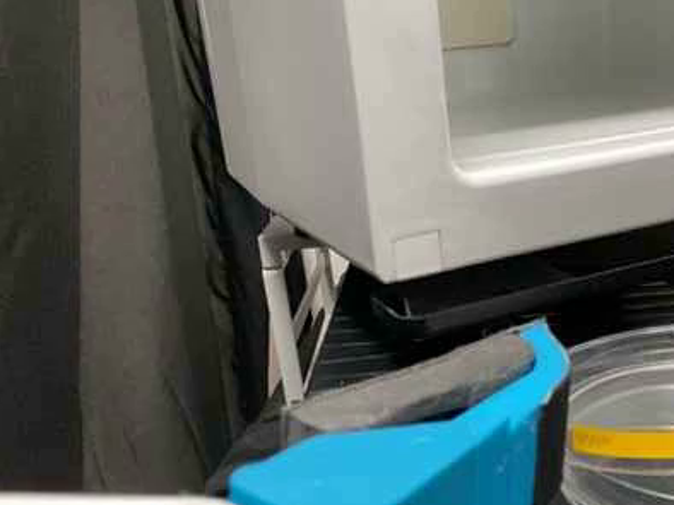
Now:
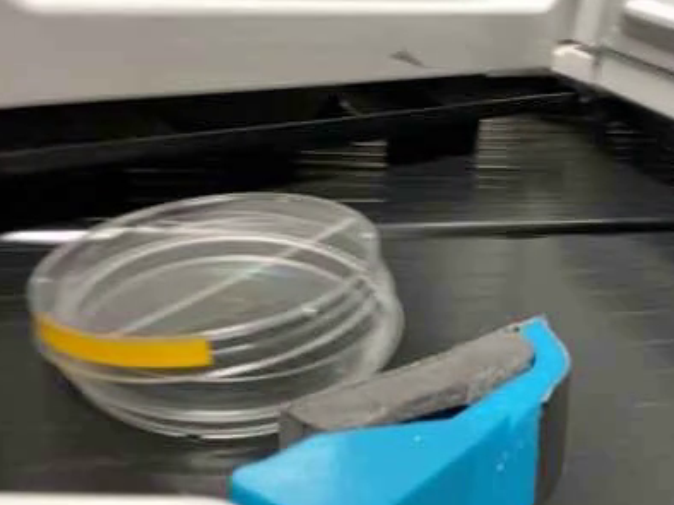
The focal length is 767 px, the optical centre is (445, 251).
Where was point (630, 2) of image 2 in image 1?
out of view
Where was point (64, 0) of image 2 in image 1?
[494, 173]
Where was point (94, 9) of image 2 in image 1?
[517, 176]
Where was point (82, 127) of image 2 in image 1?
[504, 280]
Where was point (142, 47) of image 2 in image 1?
[553, 202]
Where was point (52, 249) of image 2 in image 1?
hidden
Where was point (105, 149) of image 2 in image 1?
[530, 297]
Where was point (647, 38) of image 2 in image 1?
out of view
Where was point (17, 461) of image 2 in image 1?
out of view
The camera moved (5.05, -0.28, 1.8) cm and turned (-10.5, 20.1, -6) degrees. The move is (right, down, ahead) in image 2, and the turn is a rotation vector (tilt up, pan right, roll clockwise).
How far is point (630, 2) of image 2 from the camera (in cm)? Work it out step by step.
In image 1: out of view, so can't triangulate
Depth by eye ≈ 38.5 cm
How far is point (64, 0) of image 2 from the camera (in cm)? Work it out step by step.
In image 1: (494, 173)
Lens distortion: small
With the camera's turn undone = (494, 173) rotated by (10.5, -20.1, 6) degrees = (232, 10)
Parallax in x = 232 − 64 = 168 px
Pixels from centre = 232 − 445 = -213 px
Depth = (focal length × move right − pixels from centre × move ahead) / parallax = (767 × 5.05 − (-213) × 1.8) / 168 = (3873.35 − (-383.4)) / 168 = 4256.75 / 168 = 25.3 cm
